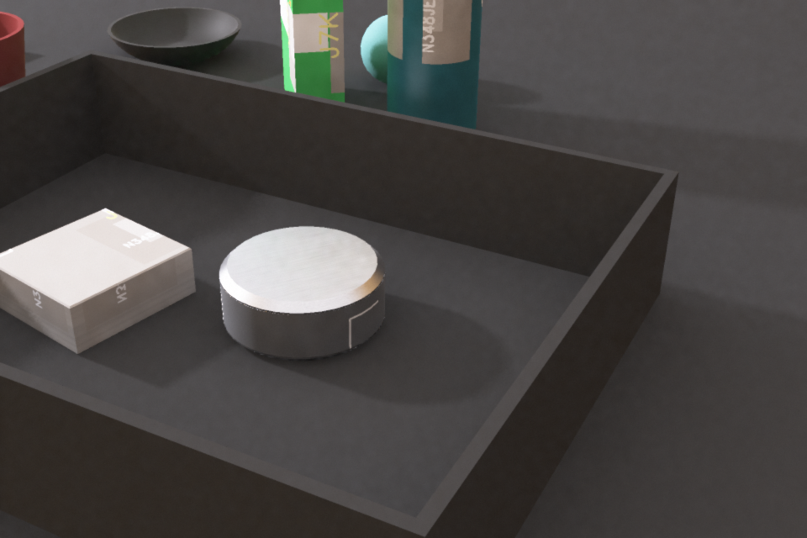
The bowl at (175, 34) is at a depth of 37.6 inches.
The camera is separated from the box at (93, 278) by 21.2 inches.
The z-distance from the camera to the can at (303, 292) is 20.3 inches.
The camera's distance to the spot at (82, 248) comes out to 22.3 inches.
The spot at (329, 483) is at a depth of 17.7 inches.
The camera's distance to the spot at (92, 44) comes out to 37.4 inches.
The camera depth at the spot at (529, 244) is 24.1 inches.
